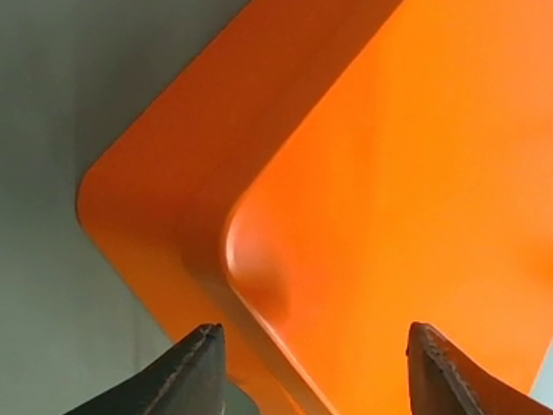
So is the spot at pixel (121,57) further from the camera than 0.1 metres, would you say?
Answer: yes
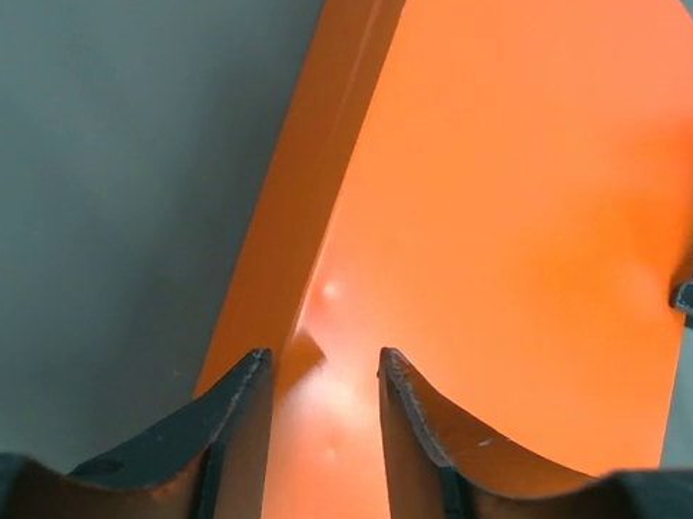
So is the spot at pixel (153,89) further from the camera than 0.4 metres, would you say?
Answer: no
